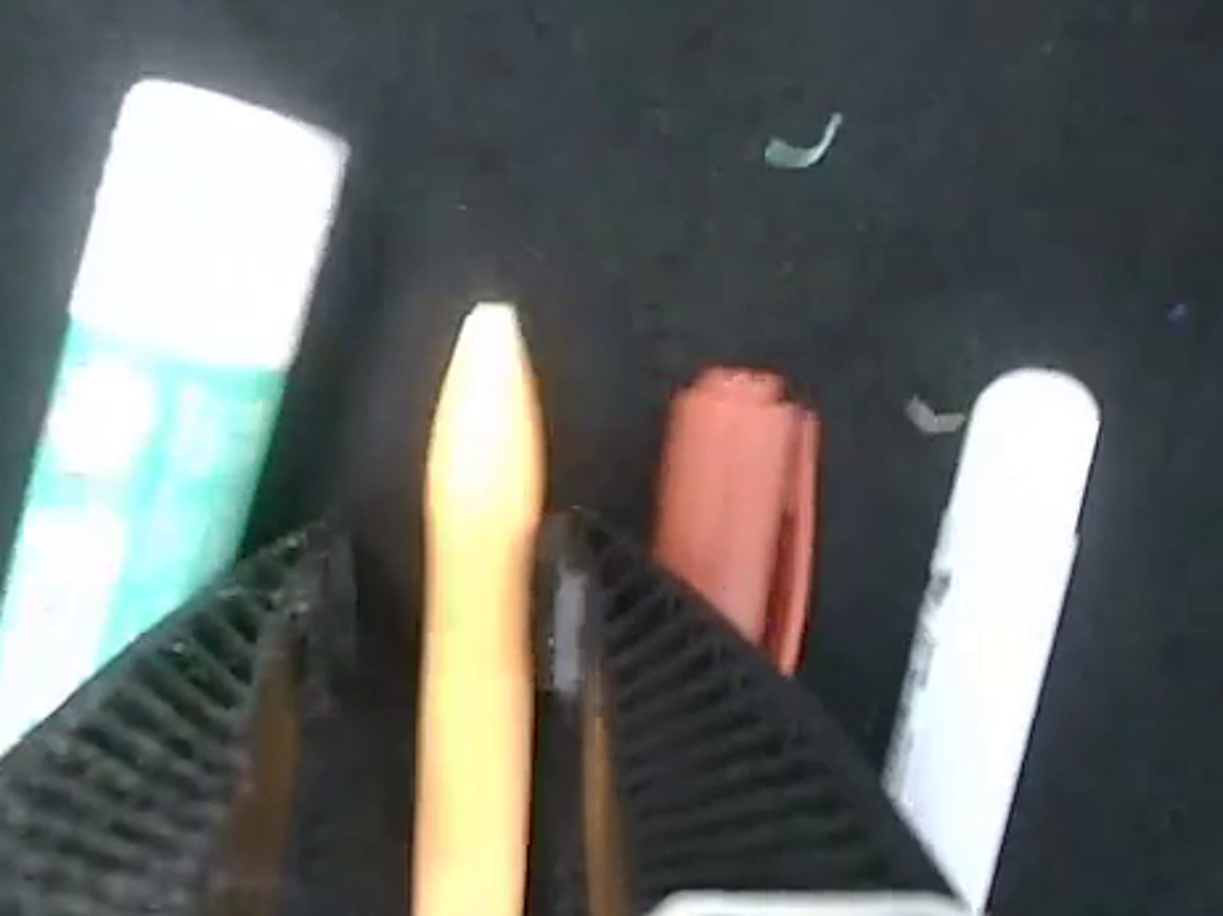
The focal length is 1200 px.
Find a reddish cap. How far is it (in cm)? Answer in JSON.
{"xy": [737, 488], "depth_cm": 11.8}
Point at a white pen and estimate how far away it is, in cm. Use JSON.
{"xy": [994, 551], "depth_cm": 11.9}
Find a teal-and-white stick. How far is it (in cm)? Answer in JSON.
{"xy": [165, 379], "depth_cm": 10.9}
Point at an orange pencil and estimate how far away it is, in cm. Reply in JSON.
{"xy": [483, 422], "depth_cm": 11.5}
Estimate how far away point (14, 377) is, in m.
0.122
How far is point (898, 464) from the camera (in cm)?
12.4
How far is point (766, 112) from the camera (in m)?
0.119
